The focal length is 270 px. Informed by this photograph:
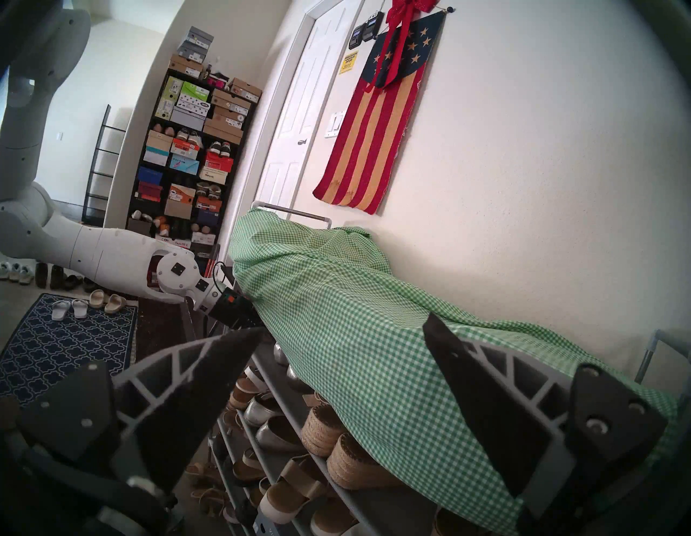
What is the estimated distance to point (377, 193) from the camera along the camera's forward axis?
794mm

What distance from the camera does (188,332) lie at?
1.48 meters

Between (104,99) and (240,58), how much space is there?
9.696ft

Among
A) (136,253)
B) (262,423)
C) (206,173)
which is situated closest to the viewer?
(136,253)

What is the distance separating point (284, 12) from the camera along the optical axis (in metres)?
2.10

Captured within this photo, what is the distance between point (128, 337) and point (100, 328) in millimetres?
209

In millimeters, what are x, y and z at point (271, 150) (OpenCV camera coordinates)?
(-507, -808, 1840)

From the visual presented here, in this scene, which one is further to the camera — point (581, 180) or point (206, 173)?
point (206, 173)

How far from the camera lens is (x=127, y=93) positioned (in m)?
3.21

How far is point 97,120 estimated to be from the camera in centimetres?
310.4

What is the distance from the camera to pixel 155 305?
170.5 cm

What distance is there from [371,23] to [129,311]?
2.33 metres

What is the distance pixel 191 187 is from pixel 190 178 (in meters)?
0.07

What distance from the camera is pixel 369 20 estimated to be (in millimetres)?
994

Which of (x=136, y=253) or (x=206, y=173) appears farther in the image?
(x=206, y=173)

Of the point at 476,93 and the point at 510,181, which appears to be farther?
the point at 476,93

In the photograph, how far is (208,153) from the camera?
197.1cm

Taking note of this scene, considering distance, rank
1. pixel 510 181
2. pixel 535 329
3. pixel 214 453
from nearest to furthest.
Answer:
pixel 535 329 < pixel 510 181 < pixel 214 453

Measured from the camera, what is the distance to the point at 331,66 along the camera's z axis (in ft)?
4.45

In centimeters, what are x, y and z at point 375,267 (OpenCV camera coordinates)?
(8.4, 1.4, 66.2)

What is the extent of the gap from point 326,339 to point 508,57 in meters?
0.76

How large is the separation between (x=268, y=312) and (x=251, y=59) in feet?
8.47

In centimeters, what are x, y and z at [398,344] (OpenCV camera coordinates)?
(5.3, 7.7, 24.1)
